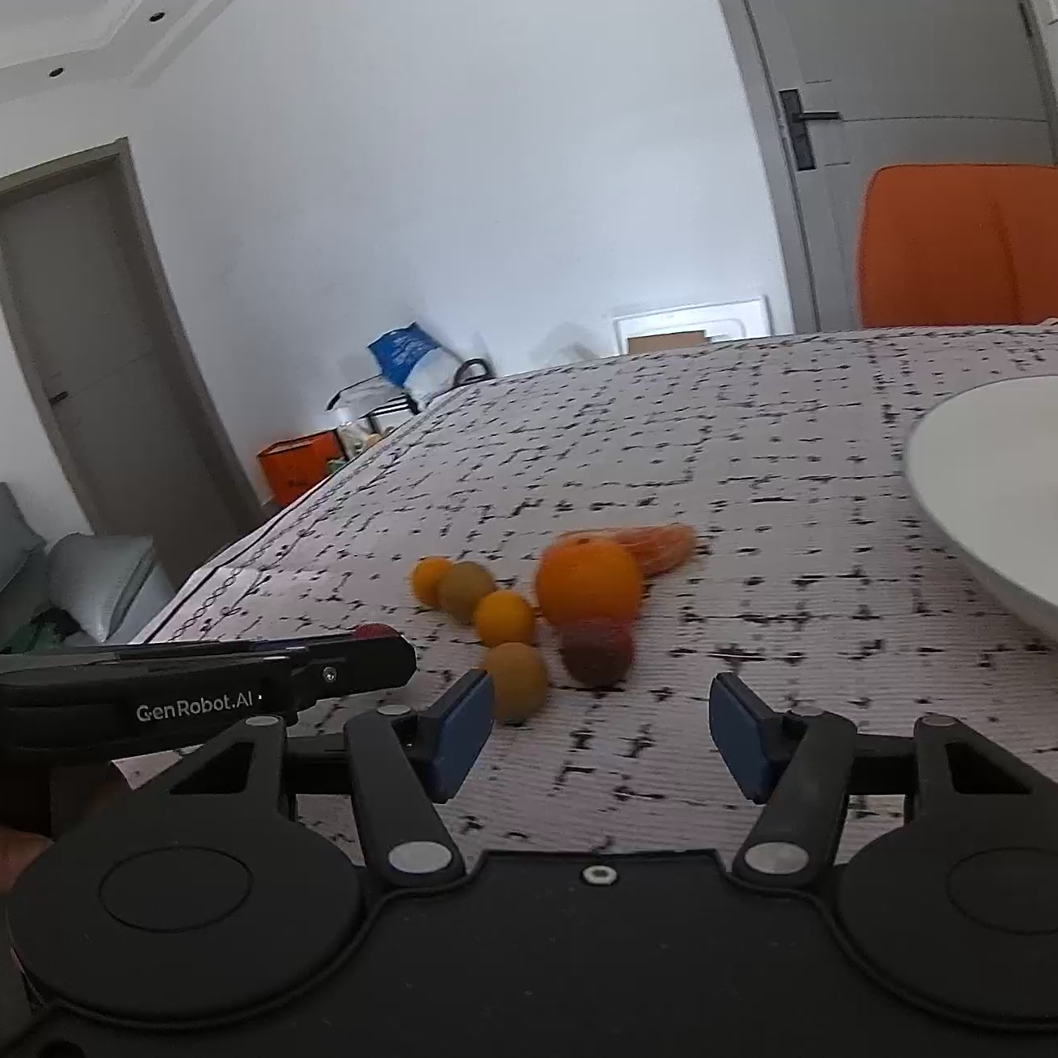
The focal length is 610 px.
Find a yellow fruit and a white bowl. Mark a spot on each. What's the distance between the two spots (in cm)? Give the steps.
Yellow fruit: pixel (518, 679), depth ≈ 19.1 cm
White bowl: pixel (981, 472), depth ≈ 22.1 cm
Gap in the image plane ≈ 20.2 cm
Depth gap = 22.1 - 19.1 = 3.0 cm
Straight-line distance = √(gap in the image plane² + depth gap²) = √(20.2² + 3.0²) = 20.4 cm
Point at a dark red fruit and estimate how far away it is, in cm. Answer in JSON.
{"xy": [596, 649], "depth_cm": 19.6}
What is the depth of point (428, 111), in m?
1.516
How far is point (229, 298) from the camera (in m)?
2.115
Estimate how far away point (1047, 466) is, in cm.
22.1
